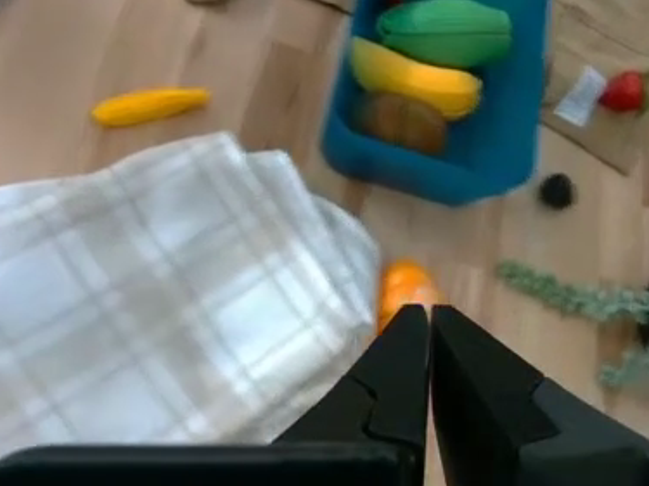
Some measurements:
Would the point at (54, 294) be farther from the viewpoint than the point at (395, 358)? yes
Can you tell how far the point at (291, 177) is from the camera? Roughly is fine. 314 mm
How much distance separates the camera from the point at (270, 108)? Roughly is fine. 363 mm
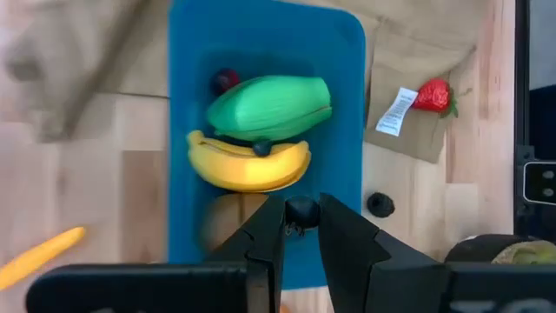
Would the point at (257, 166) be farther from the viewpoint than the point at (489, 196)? no
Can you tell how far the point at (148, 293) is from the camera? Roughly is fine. 36 mm
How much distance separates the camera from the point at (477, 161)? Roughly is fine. 302 mm
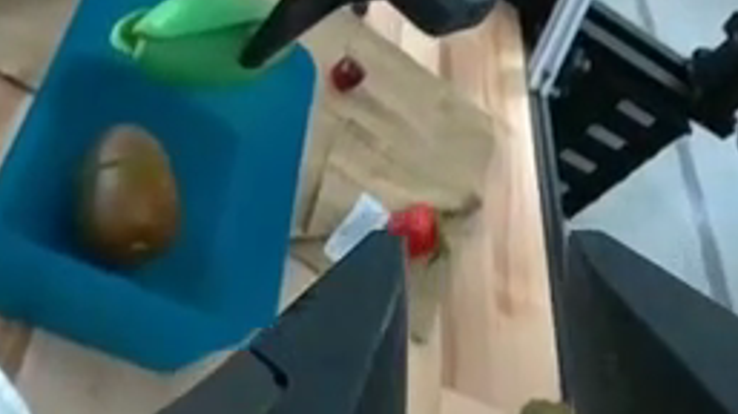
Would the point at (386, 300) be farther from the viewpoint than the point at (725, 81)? no
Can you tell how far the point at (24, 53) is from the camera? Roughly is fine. 485 mm
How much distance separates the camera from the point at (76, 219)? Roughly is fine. 429 mm
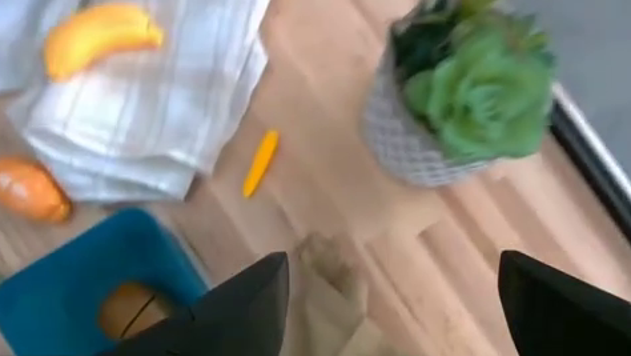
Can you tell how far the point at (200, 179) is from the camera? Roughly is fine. 412 mm
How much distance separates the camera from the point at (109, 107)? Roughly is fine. 383 mm
